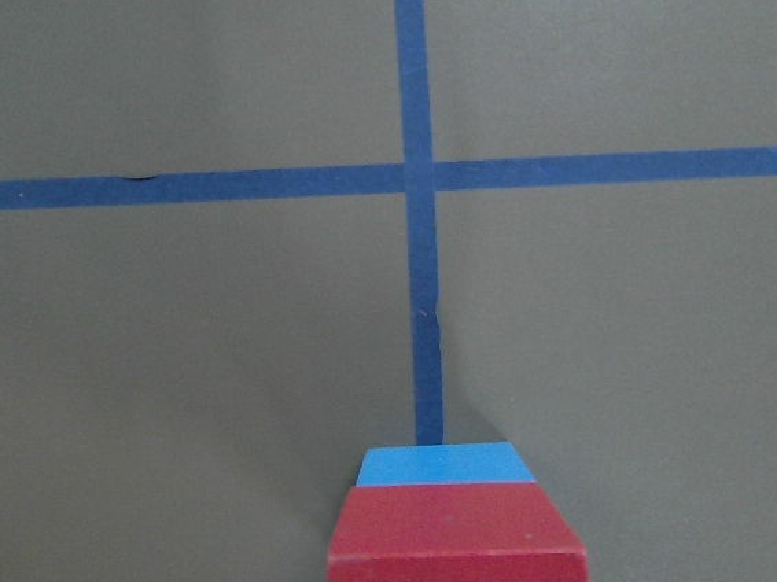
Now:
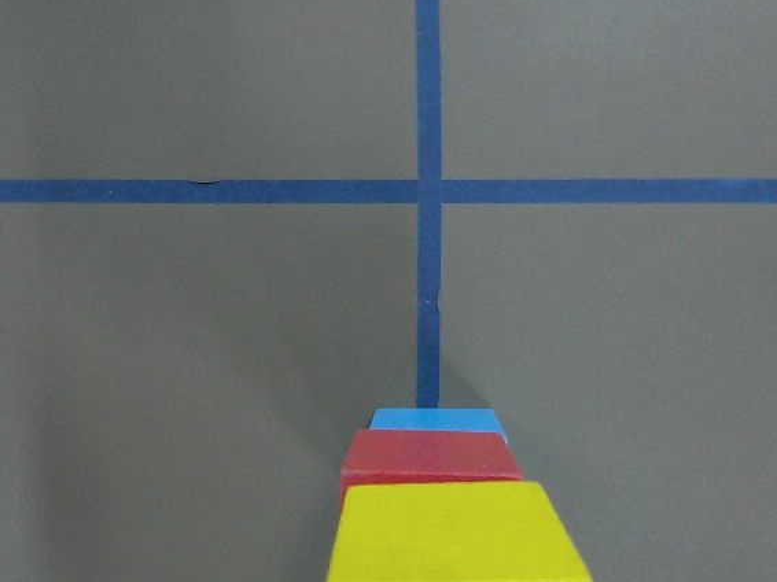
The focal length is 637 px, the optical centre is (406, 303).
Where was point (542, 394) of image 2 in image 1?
[571, 420]
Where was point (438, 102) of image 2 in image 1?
[424, 68]
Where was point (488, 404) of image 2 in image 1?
[503, 435]
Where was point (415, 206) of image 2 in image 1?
[402, 196]
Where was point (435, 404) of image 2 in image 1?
[440, 439]
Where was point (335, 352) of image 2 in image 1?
[312, 381]
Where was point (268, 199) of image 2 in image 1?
[220, 196]
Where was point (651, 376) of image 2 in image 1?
[701, 390]
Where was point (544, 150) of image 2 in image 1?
[556, 121]
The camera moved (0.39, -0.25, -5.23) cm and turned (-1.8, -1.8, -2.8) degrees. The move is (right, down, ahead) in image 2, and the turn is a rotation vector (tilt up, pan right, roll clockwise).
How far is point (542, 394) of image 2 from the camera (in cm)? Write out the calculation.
Match in image 1: (571, 420)
Lens distortion: small
Corrected for the turn = (571, 420) rotated by (1.8, 1.8, 2.8) degrees = (586, 409)
Shift in x = 586 - 542 = 44 px
Pixels from centre = 586 - 406 = 180 px
Depth = (focal length * move right - pixels from centre * move ahead) / shift = (637 * 0.39 - 180 * (-5.23)) / 44 = (248.43 - (-941.4)) / 44 = 1189.83 / 44 = 27.0 cm
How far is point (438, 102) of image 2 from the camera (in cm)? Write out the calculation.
Match in image 1: (424, 68)
Lens distortion: small
Corrected for the turn = (424, 68) rotated by (1.8, 1.8, 2.8) degrees = (457, 46)
Shift in y = 46 - 102 = -56 px
Pixels from centre = 46 - 303 = -257 px
Depth = (focal length * move down - pixels from centre * move ahead) / shift = (637 * (-0.25) - (-257) * (-5.23)) / (-56) = (-159.25 - 1344.11) / (-56) = -1503.36 / (-56) = 26.8 cm
